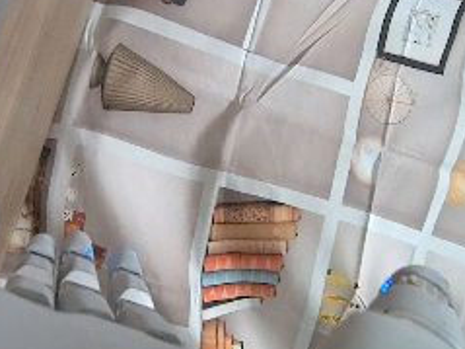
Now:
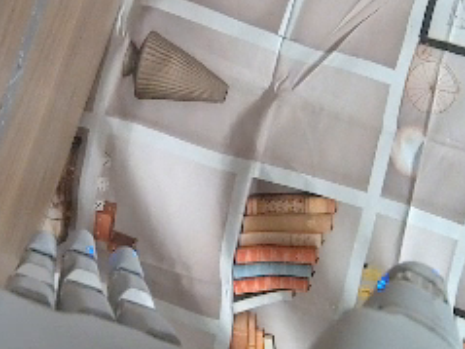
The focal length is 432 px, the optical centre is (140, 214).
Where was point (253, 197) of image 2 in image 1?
[221, 206]
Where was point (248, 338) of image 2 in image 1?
[216, 345]
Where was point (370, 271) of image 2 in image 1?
[334, 278]
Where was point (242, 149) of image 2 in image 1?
[209, 159]
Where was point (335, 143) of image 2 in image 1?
[298, 153]
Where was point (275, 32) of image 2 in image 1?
[239, 45]
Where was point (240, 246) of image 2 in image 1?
[208, 254]
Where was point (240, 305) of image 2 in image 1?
[208, 312]
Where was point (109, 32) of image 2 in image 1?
[77, 44]
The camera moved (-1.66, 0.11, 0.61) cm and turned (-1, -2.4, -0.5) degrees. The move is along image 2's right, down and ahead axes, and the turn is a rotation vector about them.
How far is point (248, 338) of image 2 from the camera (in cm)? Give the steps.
Same point in image 1: (216, 345)
Lens distortion: small, but non-square pixels can throw off triangulation
Depth by eye ~ 55.2 cm
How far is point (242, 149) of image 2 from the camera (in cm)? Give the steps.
Same point in image 1: (209, 159)
Lens distortion: small, but non-square pixels can throw off triangulation
Depth by eye ~ 54.9 cm
